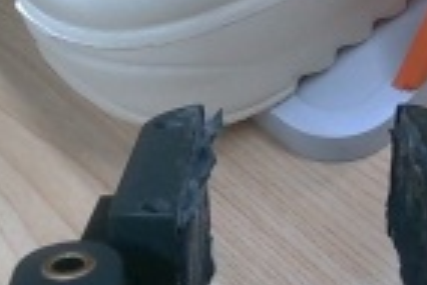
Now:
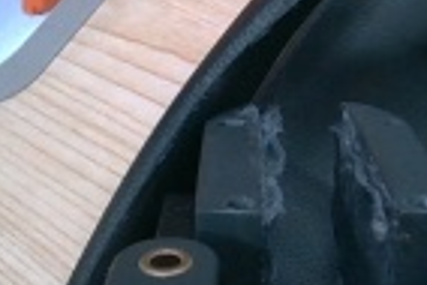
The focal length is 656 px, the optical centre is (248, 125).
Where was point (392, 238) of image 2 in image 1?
on the gripper
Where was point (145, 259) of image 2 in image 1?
on the gripper
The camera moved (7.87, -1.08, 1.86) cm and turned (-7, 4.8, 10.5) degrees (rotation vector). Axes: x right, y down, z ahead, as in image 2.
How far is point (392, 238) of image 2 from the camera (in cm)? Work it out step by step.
Match in image 1: it moves with the camera, so can't triangulate
Depth ≈ 7.8 cm
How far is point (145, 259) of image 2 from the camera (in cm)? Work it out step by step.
Match in image 1: it moves with the camera, so can't triangulate
Depth ≈ 7.2 cm
